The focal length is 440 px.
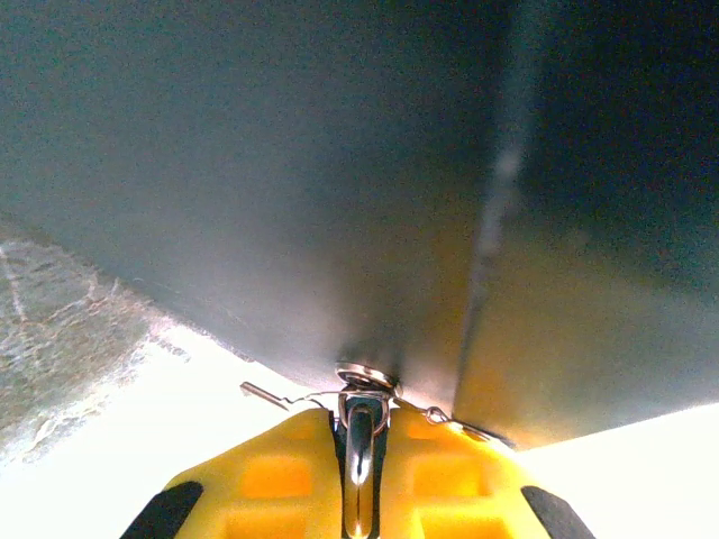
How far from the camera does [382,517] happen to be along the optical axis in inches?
2.18

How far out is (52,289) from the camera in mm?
76

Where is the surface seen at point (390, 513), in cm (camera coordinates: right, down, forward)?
(0.5, 3.1, 5.6)

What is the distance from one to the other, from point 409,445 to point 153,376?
0.220 ft

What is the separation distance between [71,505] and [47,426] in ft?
0.08

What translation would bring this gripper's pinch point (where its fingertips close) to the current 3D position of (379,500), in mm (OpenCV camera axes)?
(2, -3, -34)

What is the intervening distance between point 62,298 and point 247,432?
0.10 metres

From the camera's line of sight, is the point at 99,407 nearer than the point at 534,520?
No

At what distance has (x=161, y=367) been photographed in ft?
0.36

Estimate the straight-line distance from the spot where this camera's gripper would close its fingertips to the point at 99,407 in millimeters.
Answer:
56

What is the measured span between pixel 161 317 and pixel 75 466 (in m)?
0.04

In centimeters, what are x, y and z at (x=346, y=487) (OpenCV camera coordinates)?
(-0.1, 3.1, 6.3)

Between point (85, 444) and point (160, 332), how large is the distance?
2.7cm

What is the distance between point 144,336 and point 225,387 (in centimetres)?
4.7

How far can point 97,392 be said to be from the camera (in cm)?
9.2

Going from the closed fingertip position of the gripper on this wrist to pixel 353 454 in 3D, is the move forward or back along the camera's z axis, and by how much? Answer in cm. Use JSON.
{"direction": "back", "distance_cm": 2.5}

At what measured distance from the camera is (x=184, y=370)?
11.8cm

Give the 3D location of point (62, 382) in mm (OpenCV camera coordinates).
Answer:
(-56, 21, 84)

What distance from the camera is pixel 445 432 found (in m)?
0.08

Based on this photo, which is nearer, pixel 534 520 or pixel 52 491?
pixel 534 520

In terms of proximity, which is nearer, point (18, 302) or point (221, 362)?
point (18, 302)

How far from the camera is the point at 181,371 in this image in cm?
11.7

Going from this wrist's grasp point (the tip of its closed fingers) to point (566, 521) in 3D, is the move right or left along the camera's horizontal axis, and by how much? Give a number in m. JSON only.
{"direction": "right", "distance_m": 0.025}

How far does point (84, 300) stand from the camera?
8.3 cm

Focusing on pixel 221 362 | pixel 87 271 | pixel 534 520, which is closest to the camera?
pixel 534 520

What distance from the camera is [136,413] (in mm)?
106

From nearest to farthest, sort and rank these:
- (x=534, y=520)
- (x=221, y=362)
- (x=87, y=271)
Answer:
(x=534, y=520), (x=87, y=271), (x=221, y=362)
